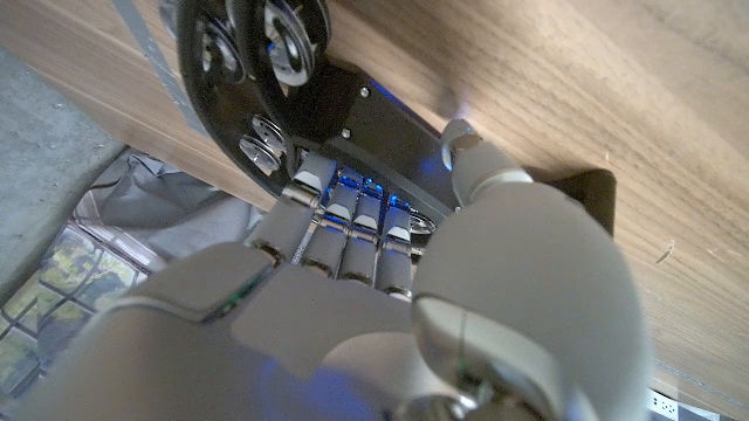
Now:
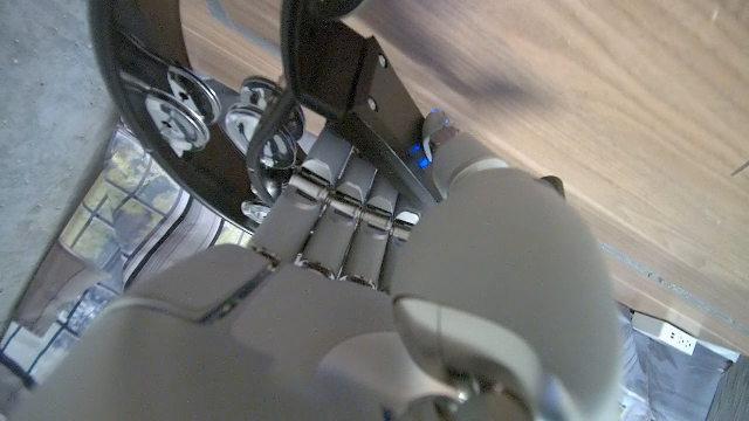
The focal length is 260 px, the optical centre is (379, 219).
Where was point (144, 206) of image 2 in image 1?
[83, 308]
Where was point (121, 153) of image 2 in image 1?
[65, 250]
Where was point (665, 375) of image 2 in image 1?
out of view
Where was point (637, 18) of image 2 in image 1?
[552, 154]
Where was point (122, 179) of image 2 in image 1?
[60, 279]
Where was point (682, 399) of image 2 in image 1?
out of view
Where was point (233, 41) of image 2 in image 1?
[207, 145]
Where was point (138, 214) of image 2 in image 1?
[74, 318]
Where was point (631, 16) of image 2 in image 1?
[548, 153]
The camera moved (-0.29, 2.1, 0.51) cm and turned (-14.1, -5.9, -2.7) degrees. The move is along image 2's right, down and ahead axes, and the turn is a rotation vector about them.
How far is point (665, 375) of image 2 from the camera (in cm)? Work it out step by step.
Same point in image 1: out of view, so can't triangulate
Estimated depth: about 75.8 cm
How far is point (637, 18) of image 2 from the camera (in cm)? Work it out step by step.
Same point in image 1: (552, 154)
Lens distortion: small, but non-square pixels can throw off triangulation
Estimated depth: about 11.0 cm
